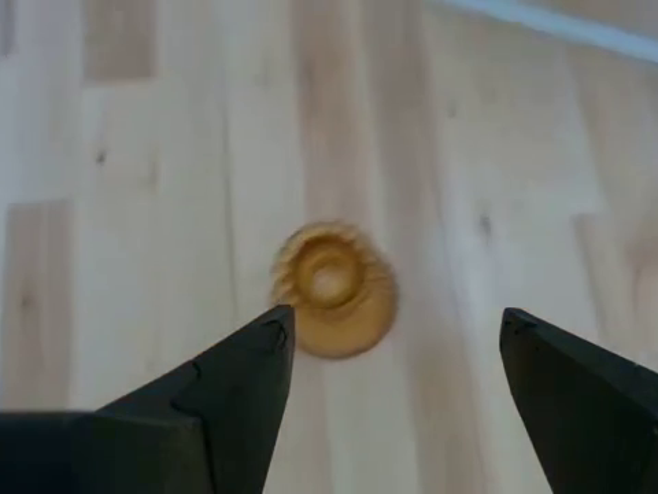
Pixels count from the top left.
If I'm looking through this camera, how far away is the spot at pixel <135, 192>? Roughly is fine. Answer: 27 cm.
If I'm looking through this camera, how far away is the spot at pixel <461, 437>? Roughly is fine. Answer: 24 cm.
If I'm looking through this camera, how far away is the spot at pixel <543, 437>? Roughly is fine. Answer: 8 cm.
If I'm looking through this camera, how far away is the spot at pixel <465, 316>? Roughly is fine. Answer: 25 cm.
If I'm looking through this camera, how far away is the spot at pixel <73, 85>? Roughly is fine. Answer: 29 cm.
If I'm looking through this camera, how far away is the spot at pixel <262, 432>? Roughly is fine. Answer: 8 cm.
